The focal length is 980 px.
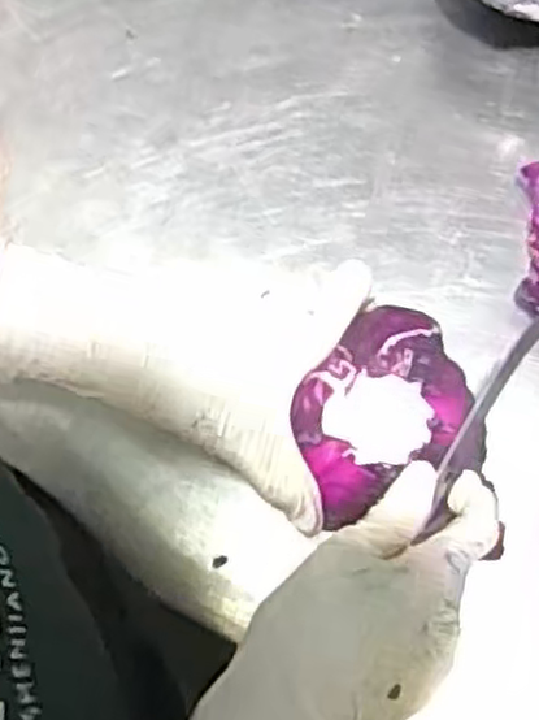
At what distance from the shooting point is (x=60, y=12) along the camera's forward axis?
61.7 cm

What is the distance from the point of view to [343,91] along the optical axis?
0.579 m

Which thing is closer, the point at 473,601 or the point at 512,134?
the point at 473,601

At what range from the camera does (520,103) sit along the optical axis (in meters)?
0.565

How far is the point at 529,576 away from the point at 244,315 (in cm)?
20.8

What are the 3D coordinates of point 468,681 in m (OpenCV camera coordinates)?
(0.097, 0.157, 0.470)

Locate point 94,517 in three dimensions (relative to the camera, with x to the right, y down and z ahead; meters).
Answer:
(-0.089, 0.081, 0.519)

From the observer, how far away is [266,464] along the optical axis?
400 mm

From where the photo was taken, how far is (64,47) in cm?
60.9

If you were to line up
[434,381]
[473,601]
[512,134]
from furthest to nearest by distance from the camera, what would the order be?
[512,134] → [473,601] → [434,381]

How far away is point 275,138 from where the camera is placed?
0.576m

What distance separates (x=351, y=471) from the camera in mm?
412

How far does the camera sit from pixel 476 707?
0.466m

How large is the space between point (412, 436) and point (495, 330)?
140 mm

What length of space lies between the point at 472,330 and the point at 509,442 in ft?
0.213

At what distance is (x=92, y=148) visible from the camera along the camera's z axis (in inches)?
23.25

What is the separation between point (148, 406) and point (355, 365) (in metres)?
0.089

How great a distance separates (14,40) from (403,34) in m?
0.238

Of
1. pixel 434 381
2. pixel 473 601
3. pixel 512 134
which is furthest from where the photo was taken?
pixel 512 134

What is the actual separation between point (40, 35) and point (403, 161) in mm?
238

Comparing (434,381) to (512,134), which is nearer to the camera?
(434,381)

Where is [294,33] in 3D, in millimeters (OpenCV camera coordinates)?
(16, -201, 599)
